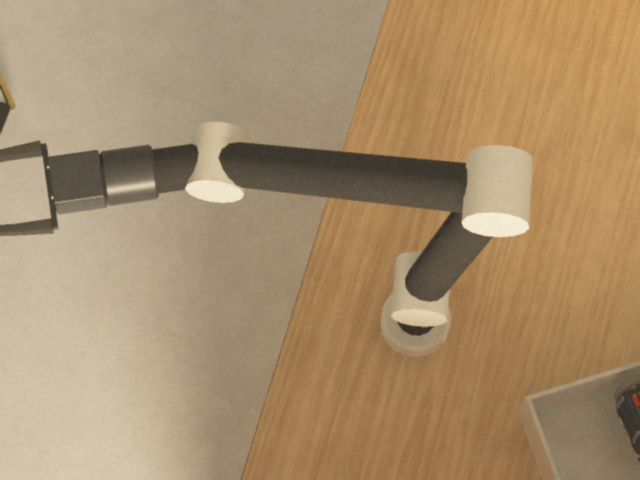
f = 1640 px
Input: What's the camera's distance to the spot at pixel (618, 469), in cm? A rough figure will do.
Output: 196 cm
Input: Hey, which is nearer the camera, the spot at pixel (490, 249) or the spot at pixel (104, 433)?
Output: the spot at pixel (490, 249)
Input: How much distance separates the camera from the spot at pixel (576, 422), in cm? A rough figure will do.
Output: 198 cm
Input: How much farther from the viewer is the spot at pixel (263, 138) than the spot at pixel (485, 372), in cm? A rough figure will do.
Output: 84 cm
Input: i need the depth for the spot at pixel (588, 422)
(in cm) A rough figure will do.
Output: 198 cm
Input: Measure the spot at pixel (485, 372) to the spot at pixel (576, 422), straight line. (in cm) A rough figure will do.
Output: 12 cm
